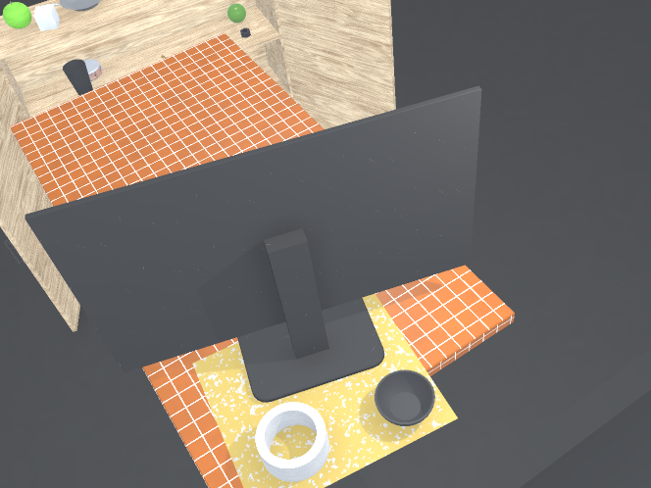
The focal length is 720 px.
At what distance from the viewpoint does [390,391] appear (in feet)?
3.640

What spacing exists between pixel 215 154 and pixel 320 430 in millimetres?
700

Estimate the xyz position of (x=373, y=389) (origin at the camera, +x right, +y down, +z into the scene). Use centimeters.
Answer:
(7.4, 22.7, 112.6)

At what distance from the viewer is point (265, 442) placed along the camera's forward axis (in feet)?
3.419

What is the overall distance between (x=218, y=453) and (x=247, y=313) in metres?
0.215

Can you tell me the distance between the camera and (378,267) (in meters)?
1.097

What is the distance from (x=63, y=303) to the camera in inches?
92.93

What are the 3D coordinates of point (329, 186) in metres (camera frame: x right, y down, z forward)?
(0.006, -0.075, 0.943)

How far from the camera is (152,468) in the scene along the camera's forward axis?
2094mm

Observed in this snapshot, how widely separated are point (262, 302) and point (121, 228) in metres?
0.264

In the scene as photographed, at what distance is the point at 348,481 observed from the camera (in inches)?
78.79

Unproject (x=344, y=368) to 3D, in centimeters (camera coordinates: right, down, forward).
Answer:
(3.0, 19.8, 114.4)

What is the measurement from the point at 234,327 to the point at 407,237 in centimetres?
29.4

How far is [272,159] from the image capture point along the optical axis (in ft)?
2.887

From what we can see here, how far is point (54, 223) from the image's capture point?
855 mm

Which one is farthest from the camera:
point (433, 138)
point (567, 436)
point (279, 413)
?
point (279, 413)

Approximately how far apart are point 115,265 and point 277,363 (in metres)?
0.344

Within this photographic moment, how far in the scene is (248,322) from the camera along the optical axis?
3.618 ft

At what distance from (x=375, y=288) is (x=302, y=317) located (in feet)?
0.426

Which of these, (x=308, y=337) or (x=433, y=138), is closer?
(x=433, y=138)

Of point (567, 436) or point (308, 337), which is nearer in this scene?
point (567, 436)

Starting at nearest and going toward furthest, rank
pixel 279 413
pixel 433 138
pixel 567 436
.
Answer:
pixel 567 436
pixel 433 138
pixel 279 413
